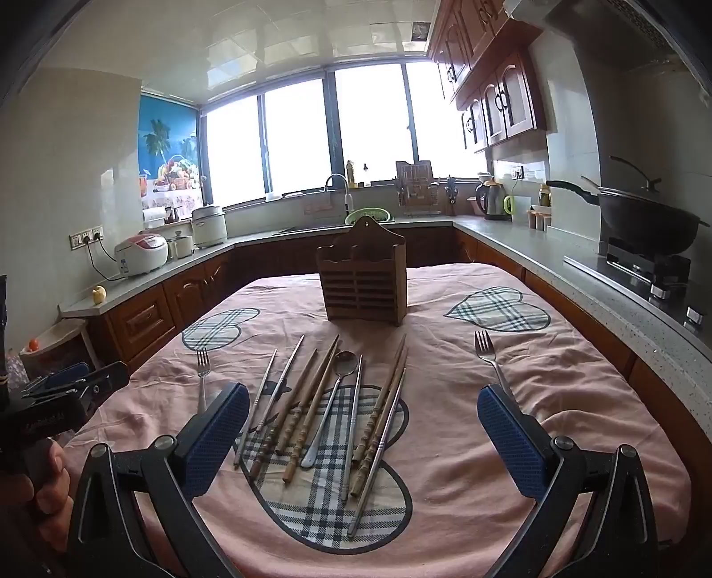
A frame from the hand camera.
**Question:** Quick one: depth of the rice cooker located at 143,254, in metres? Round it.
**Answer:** 1.04

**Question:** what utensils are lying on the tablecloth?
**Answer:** there are chopsticks, a spoon and two forks on the tablecloth.

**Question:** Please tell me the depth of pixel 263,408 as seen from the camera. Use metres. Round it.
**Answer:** 0.29

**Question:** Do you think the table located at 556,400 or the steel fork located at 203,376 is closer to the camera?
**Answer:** table

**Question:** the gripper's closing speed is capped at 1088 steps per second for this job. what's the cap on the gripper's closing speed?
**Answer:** it's capped at 1088 steps per second.

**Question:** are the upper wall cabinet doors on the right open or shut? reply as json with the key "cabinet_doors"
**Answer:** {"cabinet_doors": "shut"}

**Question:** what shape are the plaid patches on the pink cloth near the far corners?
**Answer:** they're heart-shaped.

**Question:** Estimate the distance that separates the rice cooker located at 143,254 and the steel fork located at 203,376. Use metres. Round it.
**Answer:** 1.16

